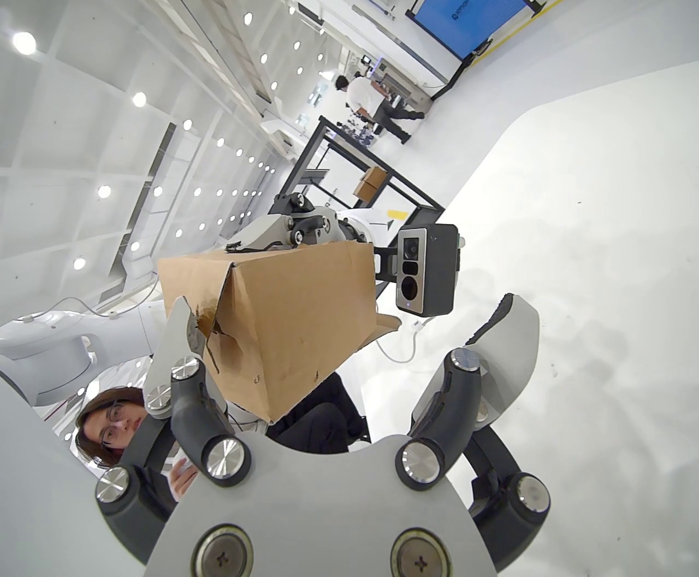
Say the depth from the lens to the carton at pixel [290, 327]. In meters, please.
0.130
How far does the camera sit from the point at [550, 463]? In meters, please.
0.185
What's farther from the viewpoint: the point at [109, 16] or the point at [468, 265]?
point at [109, 16]
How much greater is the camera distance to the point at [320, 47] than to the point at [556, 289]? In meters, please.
4.246
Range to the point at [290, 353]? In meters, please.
0.131
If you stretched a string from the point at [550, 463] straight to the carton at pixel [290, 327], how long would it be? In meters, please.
0.230
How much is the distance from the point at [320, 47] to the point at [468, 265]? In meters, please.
5.846
